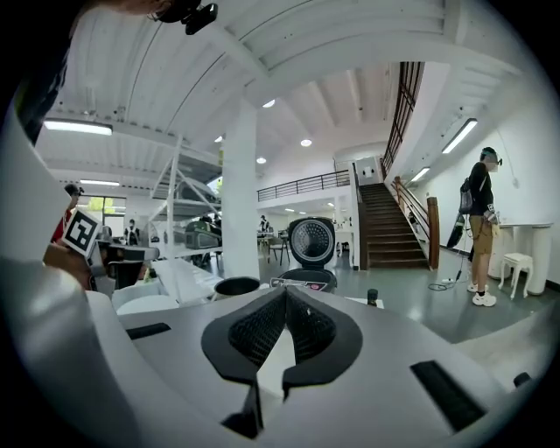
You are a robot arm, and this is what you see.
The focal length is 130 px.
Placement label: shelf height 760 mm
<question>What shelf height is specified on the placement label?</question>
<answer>760 mm.</answer>
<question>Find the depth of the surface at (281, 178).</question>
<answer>Around 23.5 ft</answer>
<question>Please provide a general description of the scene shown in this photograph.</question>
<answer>The photograph shows a bright, spacious indoor area with white walls and a high white ceiling, viewed through a wide-angle lens above a dark gripper. A staircase leads to an upper level with railings, and a round fan stands near the centre. A person stands on the right, while shelving and work areas occupy the left.</answer>
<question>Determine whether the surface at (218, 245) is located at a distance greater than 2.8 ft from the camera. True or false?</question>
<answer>True</answer>
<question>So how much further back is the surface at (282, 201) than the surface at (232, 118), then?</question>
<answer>Around 19.7 ft</answer>
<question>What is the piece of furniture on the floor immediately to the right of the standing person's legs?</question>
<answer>It is a small white stool.</answer>
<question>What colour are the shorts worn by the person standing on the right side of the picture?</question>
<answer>Tan brown.</answer>
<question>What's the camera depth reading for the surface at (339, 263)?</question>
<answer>Around 9.3 ft</answer>
